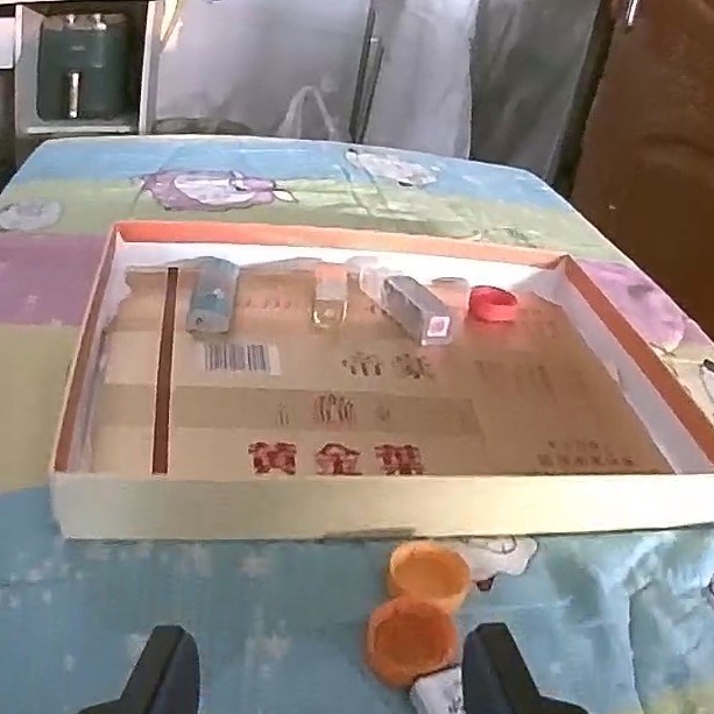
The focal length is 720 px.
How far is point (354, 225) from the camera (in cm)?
50.9
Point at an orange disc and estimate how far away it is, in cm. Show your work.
Pixel: (411, 634)
Edges: (387, 601), (428, 673)
Span in pixels = √((428 − 387)² + (673 − 601)²) = 83 px
Real span ≈ 2.8 cm
Distance = focal length × real span / span in pixels = 720 × 2.8 / 83 = 24.3 cm
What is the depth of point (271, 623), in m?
0.240
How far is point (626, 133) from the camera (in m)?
1.030
